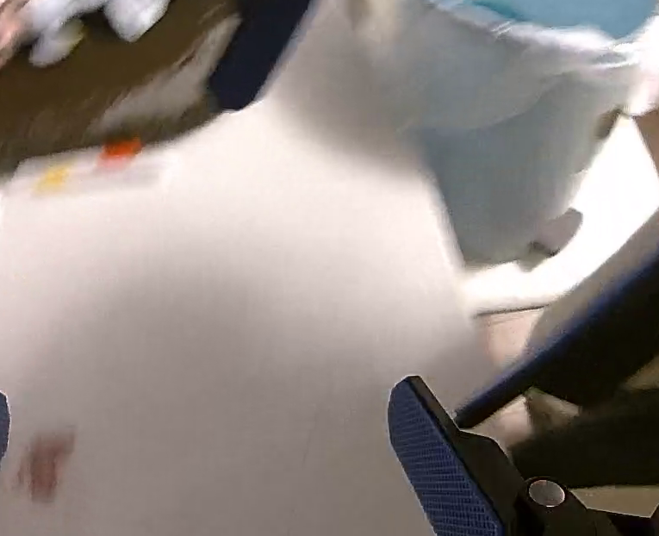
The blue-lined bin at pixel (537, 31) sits 12in from the camera.
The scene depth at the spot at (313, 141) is 17in.
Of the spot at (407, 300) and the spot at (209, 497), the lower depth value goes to the spot at (209, 497).
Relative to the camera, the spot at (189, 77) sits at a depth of 17in.
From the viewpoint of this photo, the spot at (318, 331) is 14in away.
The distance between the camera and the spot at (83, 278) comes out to 15in.
